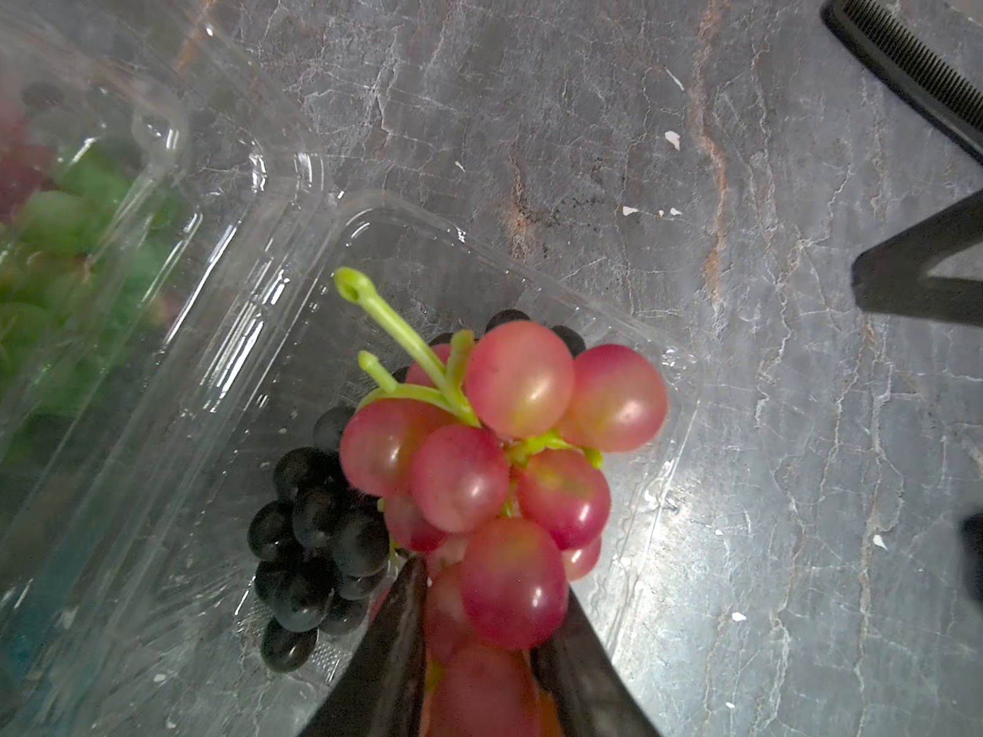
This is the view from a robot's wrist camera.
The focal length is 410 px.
Q: If the robot was trying to centre the container near (118, 618), did its aim overshoot to the right?
A: yes
Q: If this photo were placed immediately to the left of another photo, would the container near (118, 618) be closer to the join than to this photo's outer edge?
A: no
Q: Which side of the image centre has room free of the black comb near (917, 75), right or left?
A: left
